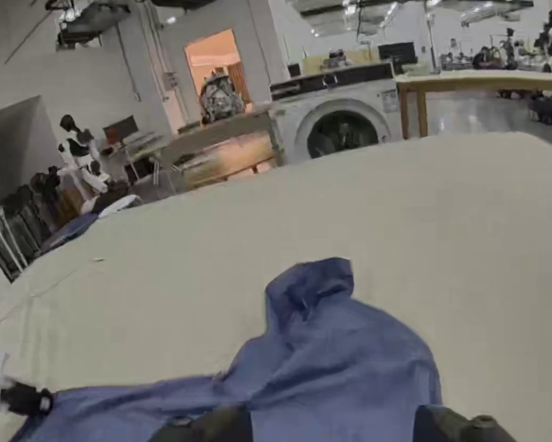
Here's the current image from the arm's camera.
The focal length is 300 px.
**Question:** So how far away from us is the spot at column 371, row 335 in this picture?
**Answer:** It's about 0.279 meters away.

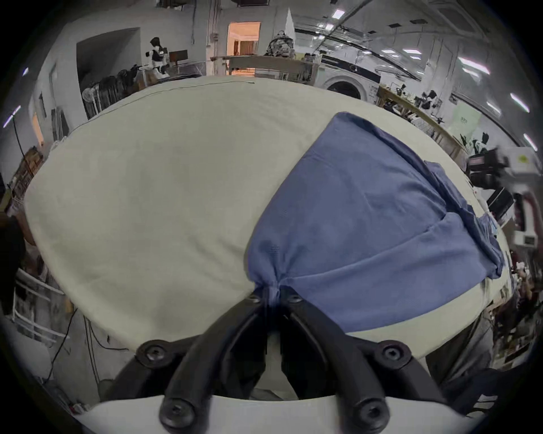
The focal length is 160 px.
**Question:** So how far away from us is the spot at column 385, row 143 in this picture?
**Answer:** It's about 0.279 meters away.

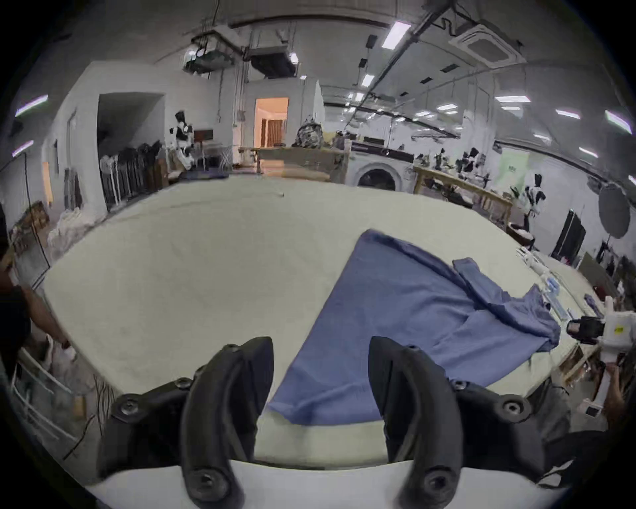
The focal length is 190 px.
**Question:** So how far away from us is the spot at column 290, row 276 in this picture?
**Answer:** It's about 0.332 meters away.

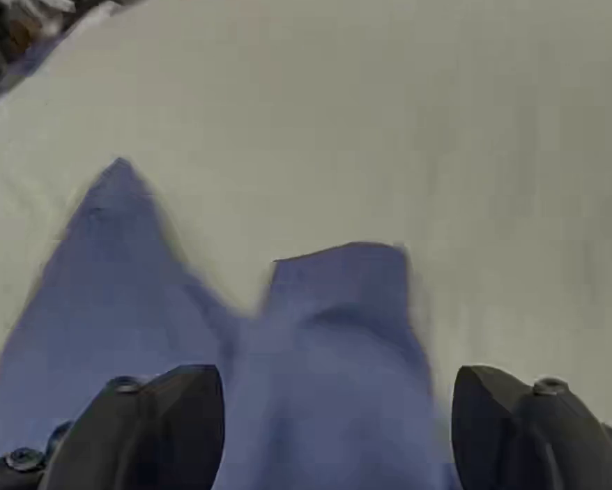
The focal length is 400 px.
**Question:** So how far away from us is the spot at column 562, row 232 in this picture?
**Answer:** It's about 0.181 meters away.

